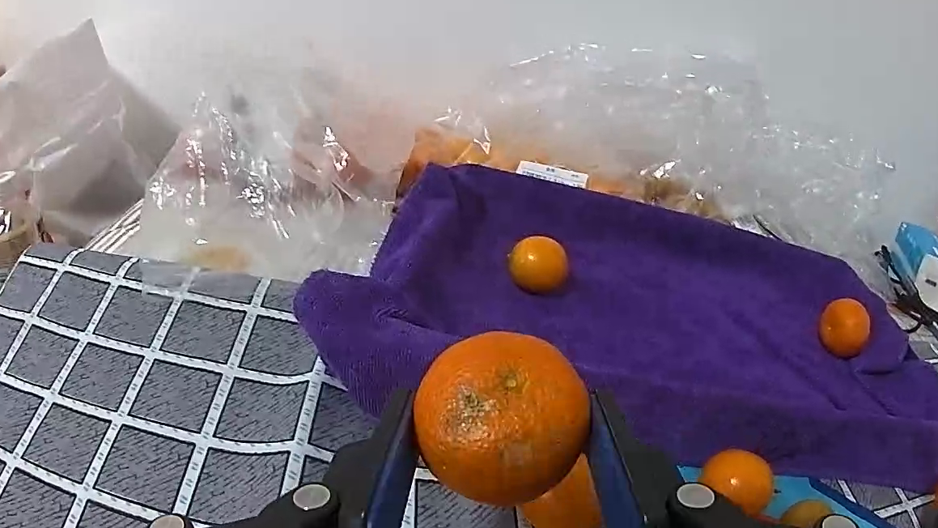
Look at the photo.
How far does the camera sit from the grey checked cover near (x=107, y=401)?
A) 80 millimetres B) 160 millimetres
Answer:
B
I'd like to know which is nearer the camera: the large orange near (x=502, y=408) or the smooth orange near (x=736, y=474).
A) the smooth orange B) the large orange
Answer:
B
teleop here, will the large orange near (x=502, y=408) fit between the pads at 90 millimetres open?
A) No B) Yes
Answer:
B
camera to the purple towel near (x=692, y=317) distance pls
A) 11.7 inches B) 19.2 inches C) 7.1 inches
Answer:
A
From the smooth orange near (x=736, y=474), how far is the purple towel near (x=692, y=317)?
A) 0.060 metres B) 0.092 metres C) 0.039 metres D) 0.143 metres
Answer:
D
